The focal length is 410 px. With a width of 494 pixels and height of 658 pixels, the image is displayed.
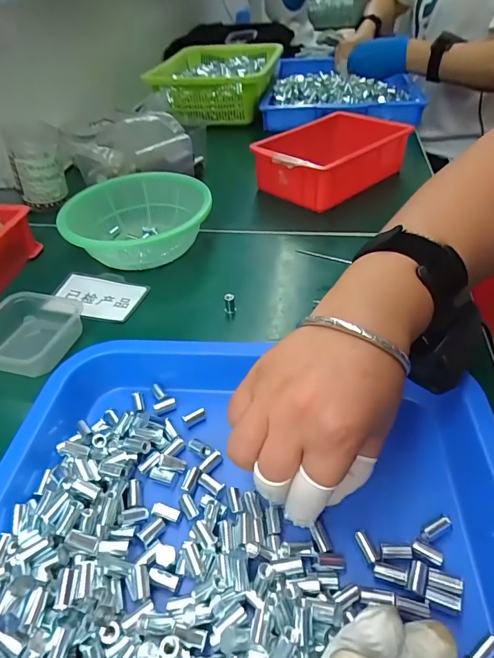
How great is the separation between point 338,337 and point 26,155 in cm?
49.7

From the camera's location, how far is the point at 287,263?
44.7 cm

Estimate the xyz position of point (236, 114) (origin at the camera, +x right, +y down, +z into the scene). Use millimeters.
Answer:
(-20, -406, 782)

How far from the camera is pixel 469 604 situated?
0.207m

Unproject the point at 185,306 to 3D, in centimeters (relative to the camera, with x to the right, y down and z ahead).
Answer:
(-6.3, -2.3, 42.5)

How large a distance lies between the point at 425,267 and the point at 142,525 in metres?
0.225

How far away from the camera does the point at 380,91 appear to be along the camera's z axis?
0.775 metres

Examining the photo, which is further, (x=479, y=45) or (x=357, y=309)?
(x=479, y=45)

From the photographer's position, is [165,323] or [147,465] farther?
[165,323]

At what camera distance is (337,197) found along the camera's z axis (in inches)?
21.19

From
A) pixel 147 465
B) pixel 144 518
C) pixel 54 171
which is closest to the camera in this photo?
pixel 144 518

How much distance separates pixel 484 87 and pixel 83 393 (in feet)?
2.829

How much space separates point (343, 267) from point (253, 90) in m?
0.487

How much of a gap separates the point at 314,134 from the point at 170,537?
58.3 centimetres

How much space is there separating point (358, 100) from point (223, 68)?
0.291 metres

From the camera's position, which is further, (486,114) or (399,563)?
(486,114)

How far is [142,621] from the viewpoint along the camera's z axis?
0.198 m

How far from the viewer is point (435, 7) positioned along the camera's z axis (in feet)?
2.945

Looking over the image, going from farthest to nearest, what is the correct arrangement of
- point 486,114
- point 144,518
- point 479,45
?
1. point 486,114
2. point 479,45
3. point 144,518

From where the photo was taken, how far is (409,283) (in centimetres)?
23.5

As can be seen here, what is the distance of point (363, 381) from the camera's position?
0.208m

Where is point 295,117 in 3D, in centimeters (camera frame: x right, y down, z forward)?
(8.8, -38.9, 76.2)

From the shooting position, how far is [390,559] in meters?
0.224
